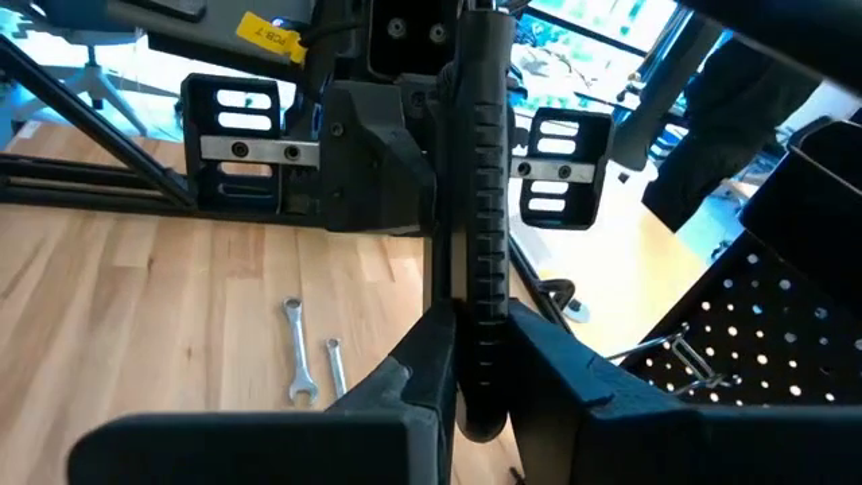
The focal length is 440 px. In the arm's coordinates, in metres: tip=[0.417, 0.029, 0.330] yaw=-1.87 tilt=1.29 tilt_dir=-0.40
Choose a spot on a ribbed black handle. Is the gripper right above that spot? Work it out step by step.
Ribbed black handle: pixel (484, 290)
Spot straight below the gripper: (481, 318)
Error right in the picture ≈ -0.006 m
Error up in the picture ≈ -0.006 m (measured parallel to the ground, though from here the point appears above the landing spot)
Picture right, in the arm's axes = (cos(yaw), sin(yaw)) = (cos(-1.87), sin(-1.87)) = (-0.295, -0.956)
Picture up, in the arm's axes = (-sin(yaw), cos(yaw)) = (0.956, -0.295)
Move = error right × picture right + error up × picture up = -0.006 × (-0.295, -0.956) + (-0.006) × (0.956, -0.295) = (-0.004, 0.008) m
New position = tip + move = (0.417, 0.029) + (-0.004, 0.008) = (0.413, 0.037) m
Distance to move = √((-0.004)² + 0.008²) = 0.009 m
Lined up (within 0.02 m)? 0.009 < 0.02, so yes
